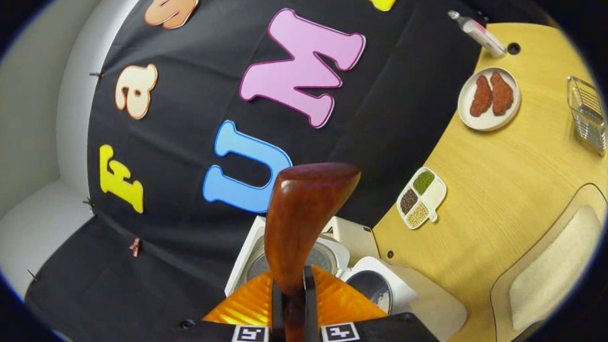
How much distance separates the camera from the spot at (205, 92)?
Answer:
The spot at (205, 92) sits about 24.4 in away.
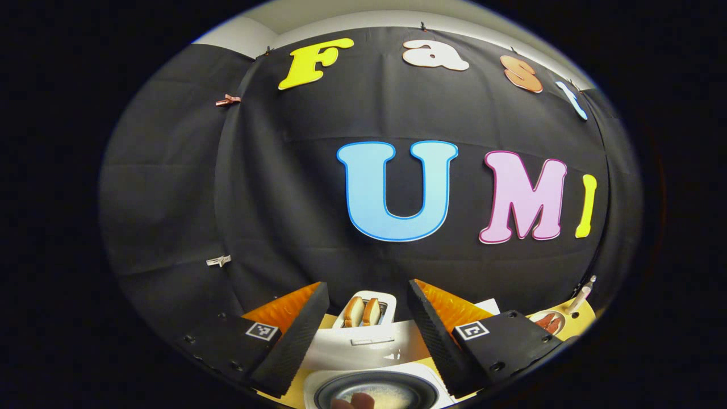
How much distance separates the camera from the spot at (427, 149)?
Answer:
The spot at (427, 149) sits about 16.8 in away.
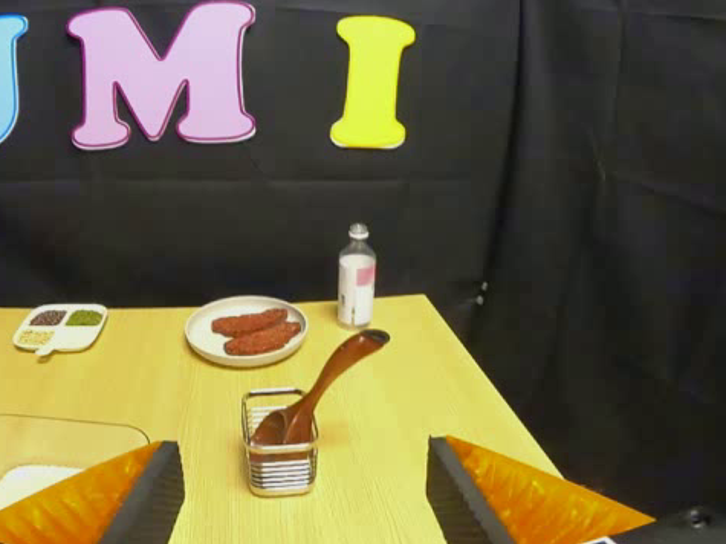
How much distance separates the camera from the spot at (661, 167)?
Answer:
The spot at (661, 167) sits about 30.1 in away.
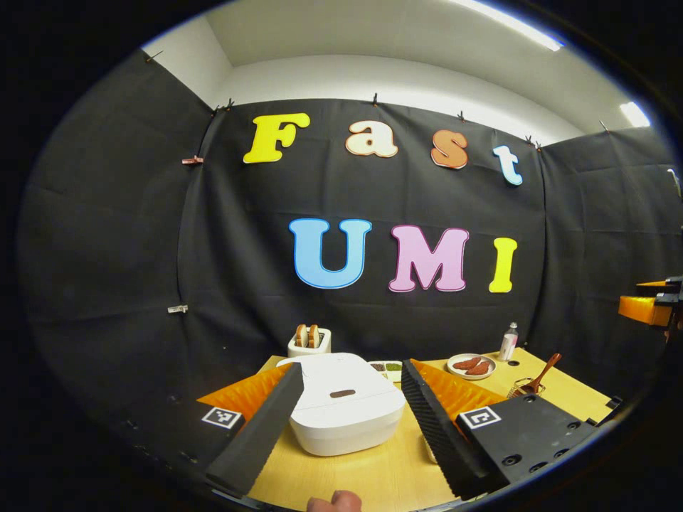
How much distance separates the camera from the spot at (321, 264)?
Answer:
The spot at (321, 264) sits about 35.1 in away.
